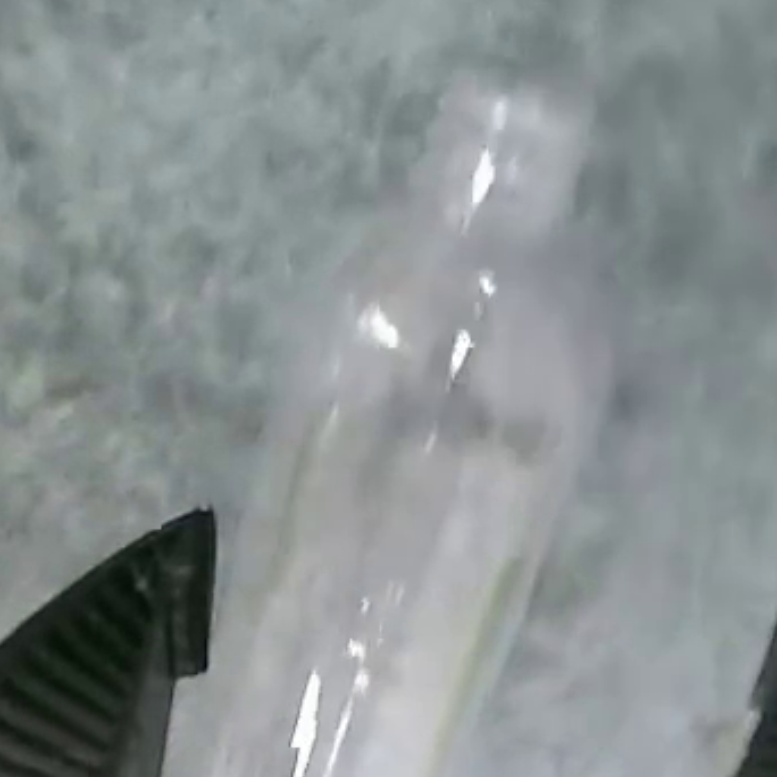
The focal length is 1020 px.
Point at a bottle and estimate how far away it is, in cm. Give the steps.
Pixel: (430, 430)
Opposite edges: (267, 443), (545, 549)
Apparent span = sqrt((545 - 267)**2 + (549 - 443)**2) = 298 px
Real span ~ 5.0 cm
Distance = focal length * real span / apparent span = 1020 * 5.0 / 298 = 17.1 cm
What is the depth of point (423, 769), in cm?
19.4
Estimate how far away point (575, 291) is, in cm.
15.1
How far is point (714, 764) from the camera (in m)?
0.19
